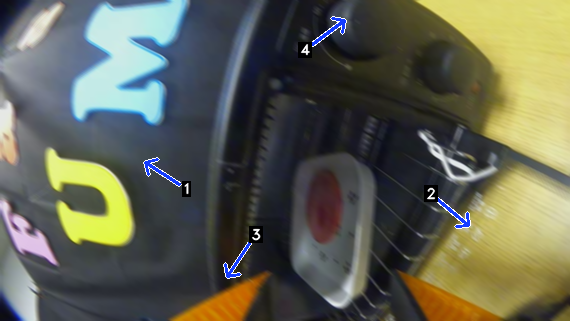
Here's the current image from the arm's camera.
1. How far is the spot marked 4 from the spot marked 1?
56.8 centimeters.
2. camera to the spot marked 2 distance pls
15.6 centimeters.
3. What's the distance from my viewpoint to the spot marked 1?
52.2 centimeters.
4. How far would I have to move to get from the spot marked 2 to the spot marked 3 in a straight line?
19.2 centimeters.
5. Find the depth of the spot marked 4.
8.8 centimeters.
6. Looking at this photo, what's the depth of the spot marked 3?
13.7 centimeters.
